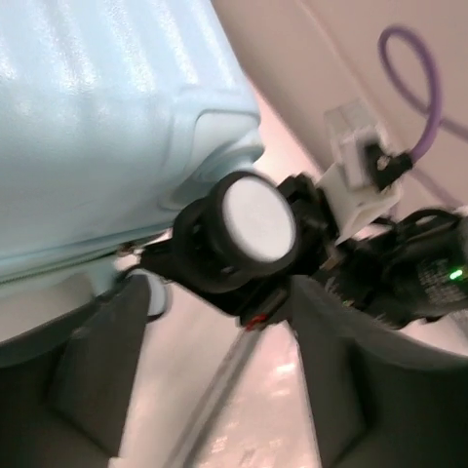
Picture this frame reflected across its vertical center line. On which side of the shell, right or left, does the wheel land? left
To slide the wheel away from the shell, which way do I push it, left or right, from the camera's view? right
